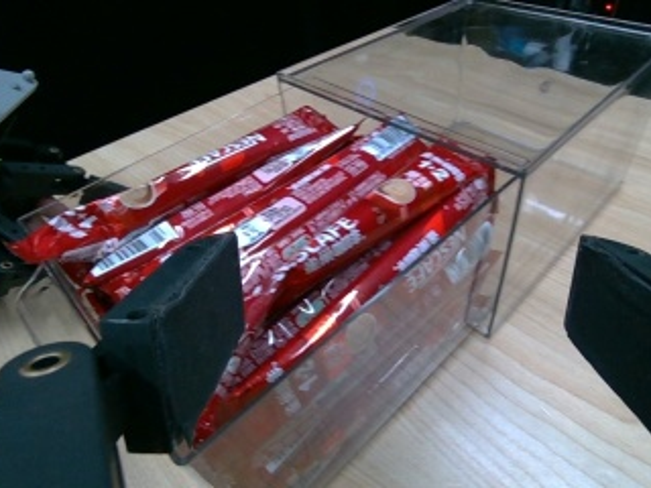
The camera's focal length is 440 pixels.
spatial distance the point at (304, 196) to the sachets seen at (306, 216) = 10 mm
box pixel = (550, 123)
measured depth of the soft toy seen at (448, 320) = not in frame
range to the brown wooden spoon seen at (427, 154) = not in this picture
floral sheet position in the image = not in this picture
